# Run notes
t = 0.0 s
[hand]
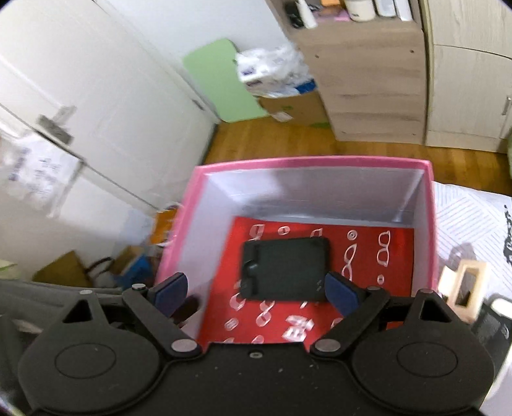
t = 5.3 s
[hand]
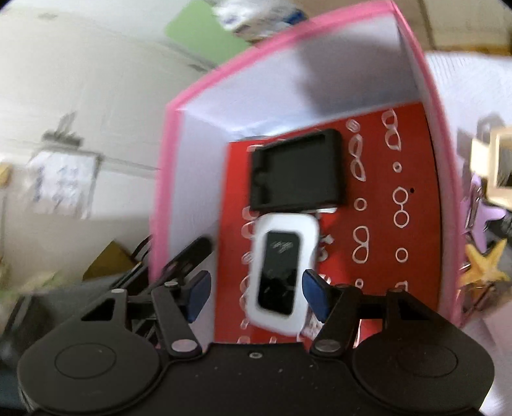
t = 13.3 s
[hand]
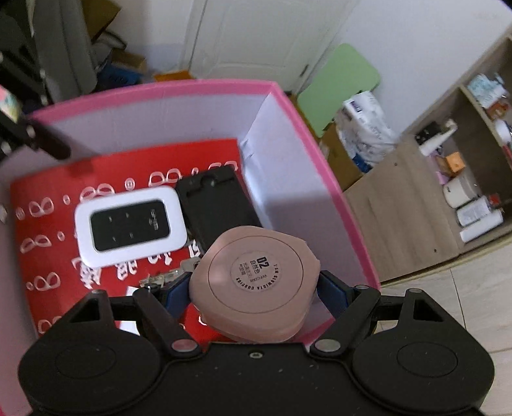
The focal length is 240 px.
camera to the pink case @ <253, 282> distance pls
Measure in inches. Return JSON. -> {"value_in": 4.9}
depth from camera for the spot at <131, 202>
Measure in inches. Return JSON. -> {"value_in": 7.7}
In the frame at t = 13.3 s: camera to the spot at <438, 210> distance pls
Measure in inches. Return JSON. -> {"value_in": 26.2}
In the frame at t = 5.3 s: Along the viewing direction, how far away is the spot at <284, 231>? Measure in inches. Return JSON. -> {"value_in": 7.5}
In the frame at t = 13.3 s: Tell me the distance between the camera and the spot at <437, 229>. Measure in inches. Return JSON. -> {"value_in": 26.5}
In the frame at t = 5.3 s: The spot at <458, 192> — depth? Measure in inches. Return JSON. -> {"value_in": 2.4}
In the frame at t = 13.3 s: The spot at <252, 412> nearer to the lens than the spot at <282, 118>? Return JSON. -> {"value": true}
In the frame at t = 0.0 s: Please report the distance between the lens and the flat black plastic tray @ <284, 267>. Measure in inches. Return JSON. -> {"value_in": 9.1}
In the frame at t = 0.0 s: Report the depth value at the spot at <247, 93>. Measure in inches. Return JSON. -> {"value_in": 54.1}
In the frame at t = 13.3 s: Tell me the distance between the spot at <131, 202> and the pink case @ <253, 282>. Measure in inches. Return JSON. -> {"value_in": 5.5}
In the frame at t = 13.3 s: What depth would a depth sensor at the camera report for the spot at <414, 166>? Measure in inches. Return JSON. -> {"value_in": 28.9}
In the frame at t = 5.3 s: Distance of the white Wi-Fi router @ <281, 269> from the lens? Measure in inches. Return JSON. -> {"value_in": 7.3}
